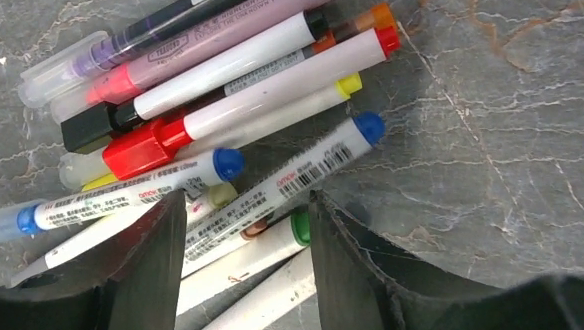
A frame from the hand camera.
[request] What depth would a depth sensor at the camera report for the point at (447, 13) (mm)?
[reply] The point at (447, 13) sits about 133 millimeters away.
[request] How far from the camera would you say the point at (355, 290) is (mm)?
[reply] It's 84 millimeters away.
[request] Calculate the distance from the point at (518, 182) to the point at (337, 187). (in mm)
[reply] It comes to 59 millimeters.
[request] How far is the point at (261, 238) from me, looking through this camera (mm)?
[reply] Estimated at 160 millimeters.
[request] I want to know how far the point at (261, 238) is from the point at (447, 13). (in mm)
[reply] About 97 millimeters.
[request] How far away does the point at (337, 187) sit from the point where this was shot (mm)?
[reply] It's about 161 millimeters away.
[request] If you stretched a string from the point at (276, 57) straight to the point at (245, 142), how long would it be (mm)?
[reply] Around 31 millimeters, point to point.
